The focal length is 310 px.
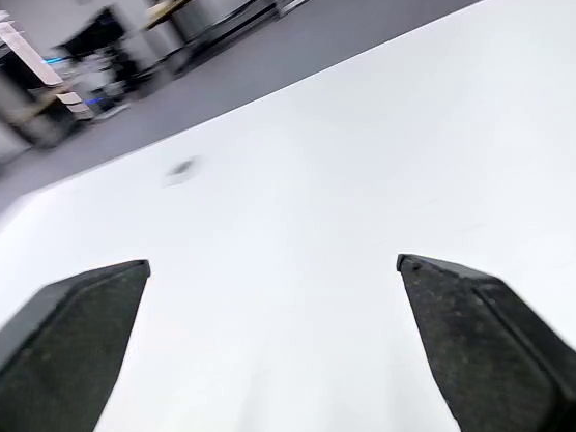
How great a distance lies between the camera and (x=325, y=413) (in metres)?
0.174

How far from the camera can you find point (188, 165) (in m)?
0.508

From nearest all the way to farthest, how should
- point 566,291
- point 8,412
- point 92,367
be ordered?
point 8,412, point 92,367, point 566,291

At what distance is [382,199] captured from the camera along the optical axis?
0.259m

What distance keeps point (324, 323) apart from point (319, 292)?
0.025 meters

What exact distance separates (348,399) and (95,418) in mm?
141

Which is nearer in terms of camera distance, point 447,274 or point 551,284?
point 447,274

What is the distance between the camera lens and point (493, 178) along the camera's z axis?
219 mm

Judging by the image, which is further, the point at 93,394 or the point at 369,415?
the point at 369,415

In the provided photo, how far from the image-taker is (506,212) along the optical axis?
0.656 ft

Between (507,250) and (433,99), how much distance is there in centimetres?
17.6

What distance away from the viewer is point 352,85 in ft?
1.302

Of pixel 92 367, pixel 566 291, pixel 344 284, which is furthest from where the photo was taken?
pixel 344 284

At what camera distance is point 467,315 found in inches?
2.56

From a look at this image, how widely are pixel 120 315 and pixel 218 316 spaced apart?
7.39 inches

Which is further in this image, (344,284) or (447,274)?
(344,284)

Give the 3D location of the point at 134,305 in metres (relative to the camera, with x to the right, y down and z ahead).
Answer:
(-0.045, 0.026, 0.090)

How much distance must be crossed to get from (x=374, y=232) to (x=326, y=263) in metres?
0.044

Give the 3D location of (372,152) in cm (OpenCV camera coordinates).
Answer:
(8.0, -6.0, 30.2)

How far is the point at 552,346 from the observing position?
0.052 metres

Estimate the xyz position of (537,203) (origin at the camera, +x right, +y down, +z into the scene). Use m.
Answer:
(0.152, -0.007, 0.193)

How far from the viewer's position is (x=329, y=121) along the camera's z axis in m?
0.376

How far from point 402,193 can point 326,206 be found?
6.7 centimetres
